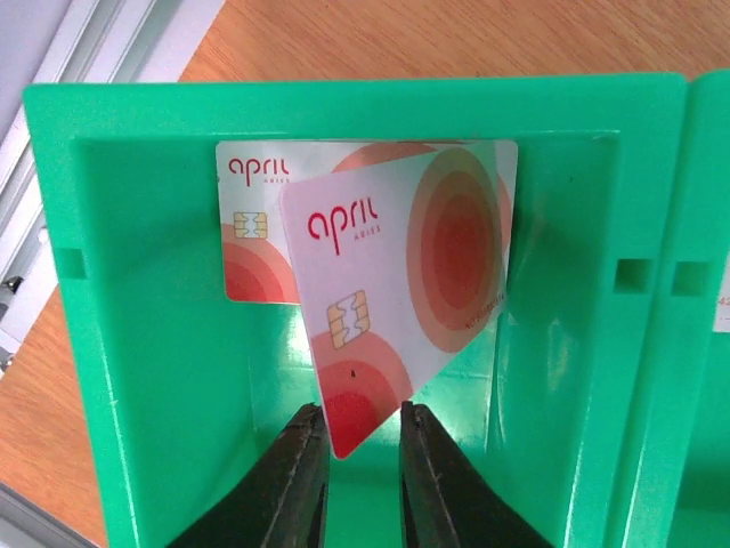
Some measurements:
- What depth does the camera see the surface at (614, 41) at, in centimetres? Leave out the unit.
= 14.1
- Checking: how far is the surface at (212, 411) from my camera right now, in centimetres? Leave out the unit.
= 15.0
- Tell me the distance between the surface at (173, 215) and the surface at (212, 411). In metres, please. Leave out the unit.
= 0.069
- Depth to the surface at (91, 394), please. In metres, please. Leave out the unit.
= 0.102
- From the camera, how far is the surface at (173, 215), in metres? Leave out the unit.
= 0.121
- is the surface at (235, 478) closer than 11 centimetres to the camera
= no
